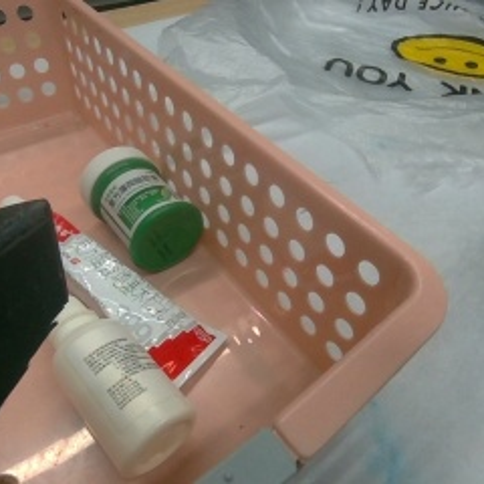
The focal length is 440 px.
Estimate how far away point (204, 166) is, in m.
0.196
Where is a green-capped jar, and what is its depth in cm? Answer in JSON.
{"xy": [144, 208], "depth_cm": 19.8}
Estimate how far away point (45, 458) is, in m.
0.159
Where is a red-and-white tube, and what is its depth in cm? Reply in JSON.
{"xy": [136, 303], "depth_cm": 19.2}
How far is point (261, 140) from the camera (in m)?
0.162
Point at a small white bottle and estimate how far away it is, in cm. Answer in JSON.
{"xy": [117, 390], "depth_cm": 14.8}
